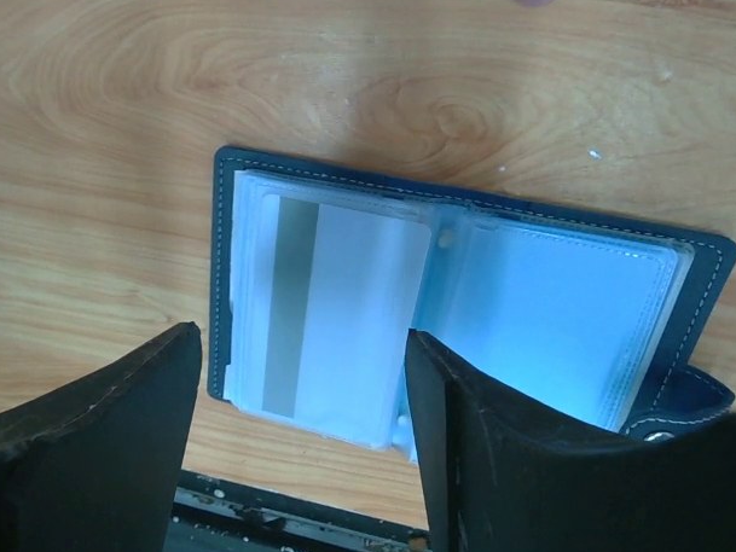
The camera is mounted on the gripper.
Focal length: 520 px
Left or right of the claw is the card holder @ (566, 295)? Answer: right
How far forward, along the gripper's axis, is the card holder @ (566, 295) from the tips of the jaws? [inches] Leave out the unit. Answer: 0.5
